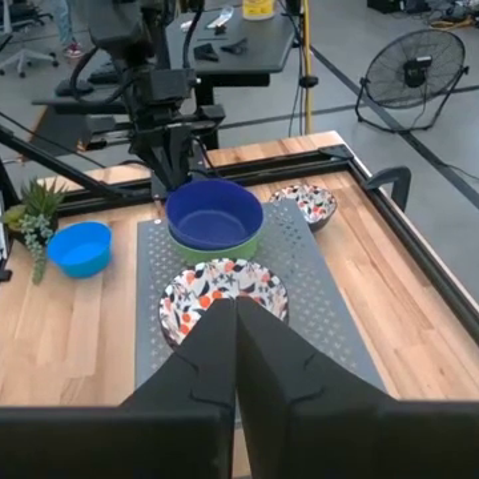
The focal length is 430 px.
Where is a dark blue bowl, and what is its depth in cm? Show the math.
Location: (216, 214)
Edges: (166, 214), (262, 214)
Apparent span = 262 - 166 = 96 px
Actual span ≈ 12.0 cm
Depth = focal length × actual span / apparent span = 430 × 12.0 / 96 = 53.8 cm
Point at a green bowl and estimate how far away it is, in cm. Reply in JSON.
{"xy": [206, 254], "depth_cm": 48.2}
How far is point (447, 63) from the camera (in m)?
2.54
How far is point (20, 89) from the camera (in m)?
4.16
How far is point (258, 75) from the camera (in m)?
1.10
